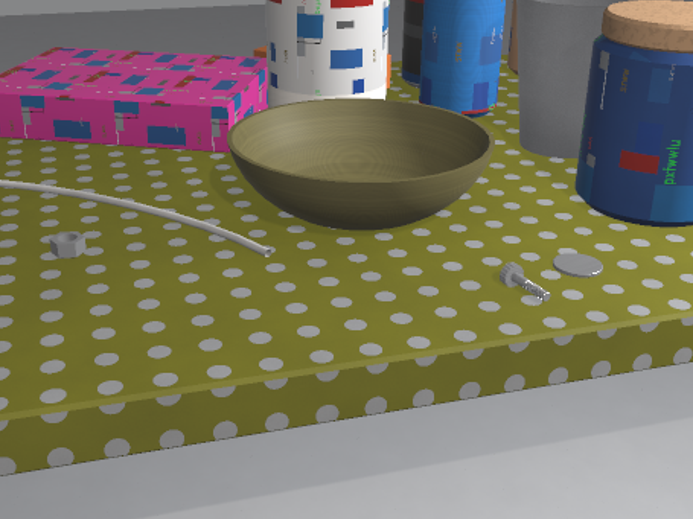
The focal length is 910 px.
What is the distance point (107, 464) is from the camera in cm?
143.7

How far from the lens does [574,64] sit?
1.987 ft

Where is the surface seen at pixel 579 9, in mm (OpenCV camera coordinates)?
(150, -161, 586)

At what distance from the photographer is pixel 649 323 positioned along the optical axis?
0.438 m

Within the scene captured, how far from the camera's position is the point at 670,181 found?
1.697 feet

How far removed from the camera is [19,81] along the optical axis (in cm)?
67.9

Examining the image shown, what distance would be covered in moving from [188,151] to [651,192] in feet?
1.029

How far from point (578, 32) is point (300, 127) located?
191 millimetres

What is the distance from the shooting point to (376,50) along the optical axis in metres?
0.639

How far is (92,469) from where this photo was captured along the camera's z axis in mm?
1427

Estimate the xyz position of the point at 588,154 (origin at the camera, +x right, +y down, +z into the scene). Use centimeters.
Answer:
(14.4, -6.3, 54.5)

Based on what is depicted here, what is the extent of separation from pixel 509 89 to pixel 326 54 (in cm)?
24.3

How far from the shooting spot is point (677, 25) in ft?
1.596
